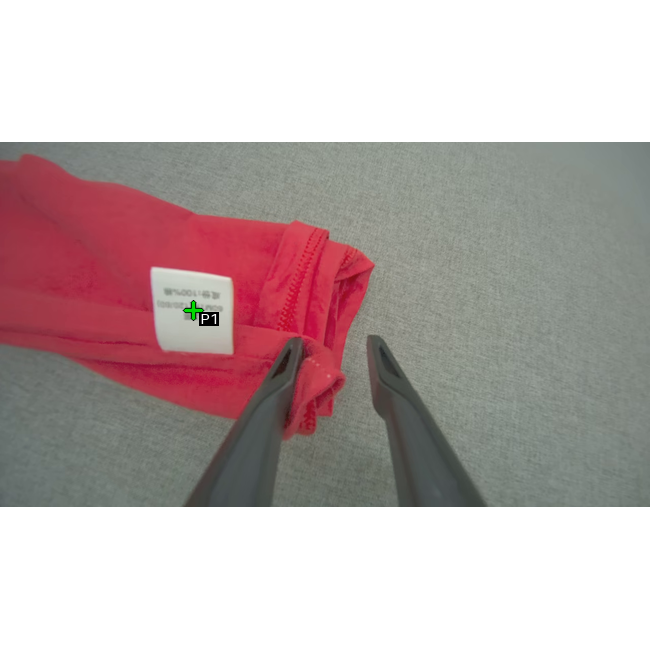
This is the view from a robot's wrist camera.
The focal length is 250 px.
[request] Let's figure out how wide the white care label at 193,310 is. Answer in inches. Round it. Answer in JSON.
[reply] {"answer_in": 1}
